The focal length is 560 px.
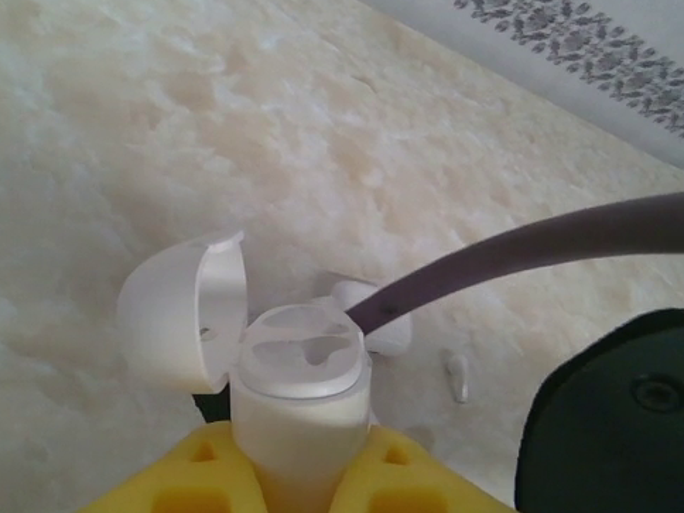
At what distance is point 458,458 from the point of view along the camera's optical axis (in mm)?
367

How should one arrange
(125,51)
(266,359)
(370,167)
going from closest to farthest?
(266,359) → (125,51) → (370,167)

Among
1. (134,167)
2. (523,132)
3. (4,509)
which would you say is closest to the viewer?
(4,509)

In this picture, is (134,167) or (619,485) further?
(134,167)

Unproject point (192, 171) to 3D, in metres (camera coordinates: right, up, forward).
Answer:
(-0.095, 0.054, 0.347)

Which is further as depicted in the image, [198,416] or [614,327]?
[614,327]

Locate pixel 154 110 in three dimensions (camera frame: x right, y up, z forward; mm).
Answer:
(-121, 94, 350)

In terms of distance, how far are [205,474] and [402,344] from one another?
0.961 feet

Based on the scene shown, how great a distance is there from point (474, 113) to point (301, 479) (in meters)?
0.55

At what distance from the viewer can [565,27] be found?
625 millimetres

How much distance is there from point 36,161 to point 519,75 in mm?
557

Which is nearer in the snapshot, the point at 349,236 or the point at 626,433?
the point at 626,433

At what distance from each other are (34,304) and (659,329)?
0.26m

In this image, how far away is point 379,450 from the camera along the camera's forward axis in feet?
0.27

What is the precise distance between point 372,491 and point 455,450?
1.053 feet

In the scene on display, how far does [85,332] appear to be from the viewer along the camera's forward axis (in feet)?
0.87

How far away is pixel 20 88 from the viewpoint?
0.30 metres

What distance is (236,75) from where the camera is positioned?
408mm

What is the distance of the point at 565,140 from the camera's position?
67.6cm

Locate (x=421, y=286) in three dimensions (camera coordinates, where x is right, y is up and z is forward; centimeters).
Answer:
(1.5, -0.6, 10.6)

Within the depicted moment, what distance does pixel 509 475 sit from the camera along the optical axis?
1.269 ft

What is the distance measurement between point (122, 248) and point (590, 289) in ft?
1.46

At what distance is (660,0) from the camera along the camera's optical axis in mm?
607
